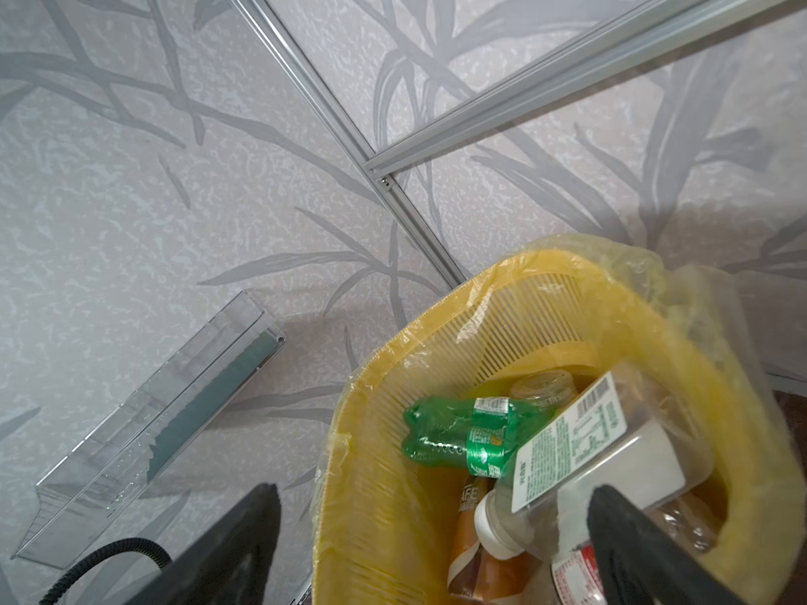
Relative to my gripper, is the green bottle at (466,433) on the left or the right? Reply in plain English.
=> Going by the photo, right.
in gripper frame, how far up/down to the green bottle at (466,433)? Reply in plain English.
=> Go 13.8 cm down.
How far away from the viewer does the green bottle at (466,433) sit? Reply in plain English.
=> About 29.4 cm from the camera.
